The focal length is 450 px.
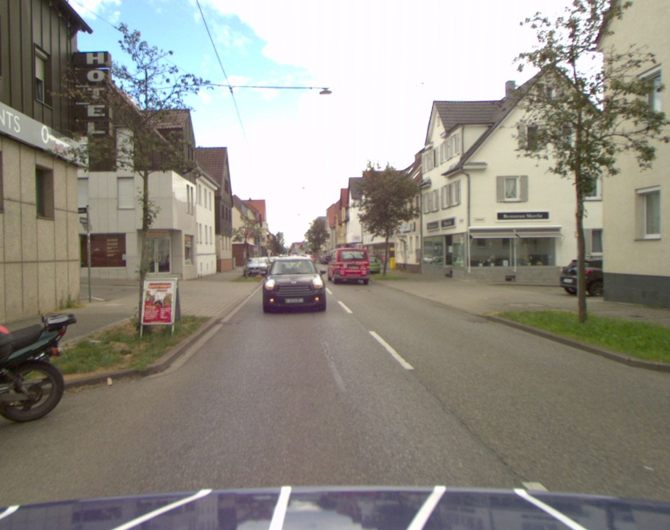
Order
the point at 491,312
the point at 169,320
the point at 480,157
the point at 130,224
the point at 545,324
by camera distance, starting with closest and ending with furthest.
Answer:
the point at 169,320
the point at 545,324
the point at 491,312
the point at 130,224
the point at 480,157

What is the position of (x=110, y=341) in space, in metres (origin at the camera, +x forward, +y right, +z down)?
(8.49, -4.44, 1.50)

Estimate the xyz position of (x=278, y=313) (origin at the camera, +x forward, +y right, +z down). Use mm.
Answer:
(12289, -1620, 1312)

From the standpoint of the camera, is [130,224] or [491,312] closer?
[491,312]

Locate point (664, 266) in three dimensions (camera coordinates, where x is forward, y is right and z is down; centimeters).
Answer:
(1225, 806, 2)

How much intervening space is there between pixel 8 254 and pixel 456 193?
916 inches

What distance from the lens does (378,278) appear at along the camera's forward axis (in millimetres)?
28223

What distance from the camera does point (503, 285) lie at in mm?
20320

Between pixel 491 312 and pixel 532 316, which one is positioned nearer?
pixel 532 316

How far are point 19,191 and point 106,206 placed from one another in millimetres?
14630

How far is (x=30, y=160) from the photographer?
10.4 m

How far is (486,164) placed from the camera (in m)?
25.3

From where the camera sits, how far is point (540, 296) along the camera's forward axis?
1562cm

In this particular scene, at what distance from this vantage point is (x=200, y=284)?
23.8 metres

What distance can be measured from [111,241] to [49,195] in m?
13.4

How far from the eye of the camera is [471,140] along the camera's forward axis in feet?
85.6

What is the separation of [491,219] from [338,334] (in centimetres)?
1879

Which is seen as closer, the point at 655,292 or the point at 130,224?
the point at 655,292

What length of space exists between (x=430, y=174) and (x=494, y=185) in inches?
261

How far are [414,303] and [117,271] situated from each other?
55.9 feet

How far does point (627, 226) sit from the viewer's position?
1345 centimetres

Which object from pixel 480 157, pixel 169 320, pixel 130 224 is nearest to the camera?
pixel 169 320

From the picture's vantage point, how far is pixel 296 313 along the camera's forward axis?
40.9 ft
